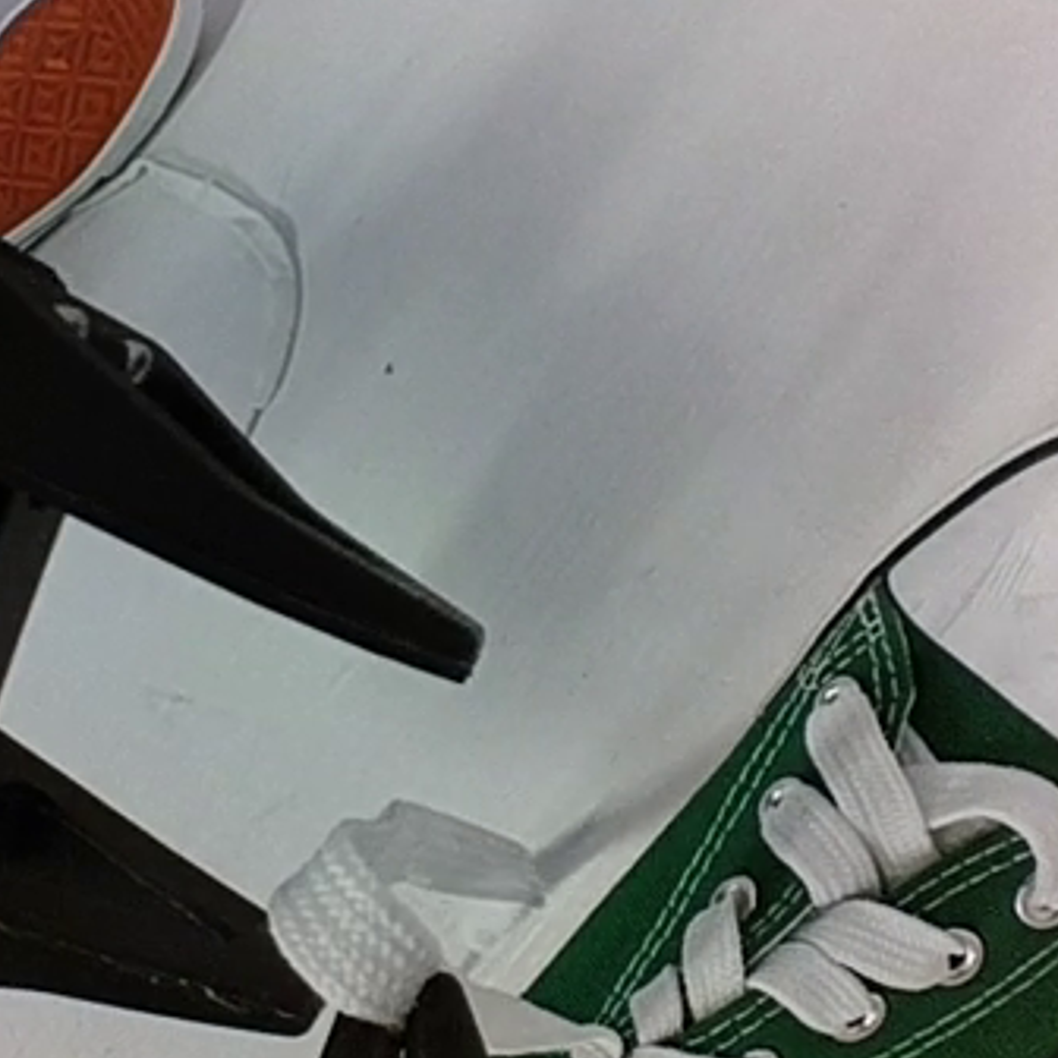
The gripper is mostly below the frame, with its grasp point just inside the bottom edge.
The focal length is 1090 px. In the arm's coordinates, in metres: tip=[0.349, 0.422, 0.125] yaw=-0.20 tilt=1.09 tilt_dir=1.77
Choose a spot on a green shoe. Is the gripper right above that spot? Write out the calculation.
Green shoe: at (980, 832)
Where the gripper would land: (700, 989)
Offset right in the picture ≈ 0.041 m
Offset up in the picture ≈ 0.019 m
Picture right, in the arm's axes = (cos(yaw), sin(yaw)) = (cos(-0.20), sin(-0.20)) = (0.980, -0.199)
Picture up, in the arm's axes = (-sin(yaw), cos(yaw)) = (0.199, 0.980)
Move = offset right × picture right + offset up × picture up = 0.041 × (0.980, -0.199) + 0.019 × (0.199, 0.980) = (0.044, 0.010) m
Target = tip + move = (0.349, 0.422) + (0.044, 0.010) = (0.393, 0.432) m
Length of the move = √(0.044² + 0.010²) = 0.045 m
Lined up (within 0.02 m)? 0.045 ≥ 0.02, so no
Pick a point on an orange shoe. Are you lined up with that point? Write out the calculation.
Orange shoe: at (77, 77)
Where the gripper would land: (700, 989)
Offset right in the picture ≈ -0.246 m
Offset up in the picture ≈ 0.366 m
Picture right, in the arm's axes = (cos(yaw), sin(yaw)) = (cos(-0.20), sin(-0.20)) = (0.980, -0.199)
Picture up, in the arm's axes = (-sin(yaw), cos(yaw)) = (0.199, 0.980)
Move = offset right × picture right + offset up × picture up = -0.246 × (0.980, -0.199) + 0.366 × (0.199, 0.980) = (-0.168, 0.408) m
Target = tip + move = (0.349, 0.422) + (-0.168, 0.408) = (0.181, 0.830) m
Length of the move = √((-0.168)² + 0.408²) = 0.441 m
Lined up (within 0.02 m)? 0.441 ≥ 0.02, so no
